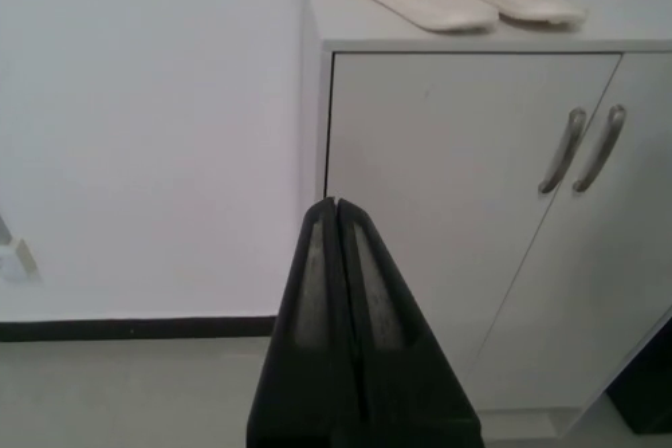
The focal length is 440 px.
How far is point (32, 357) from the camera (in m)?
0.885
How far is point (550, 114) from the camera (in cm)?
37.6
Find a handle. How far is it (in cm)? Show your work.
Location: (584, 184)
Edge pixels: (581, 192), (622, 106)
Size in the image = sqrt((622 - 581)**2 + (192 - 106)**2) = 95 px
Real size ~ 8.5 cm
Distance = focal length * real size / size in the image = 440 * 8.5 / 95 = 39.4 cm
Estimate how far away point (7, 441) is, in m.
0.777
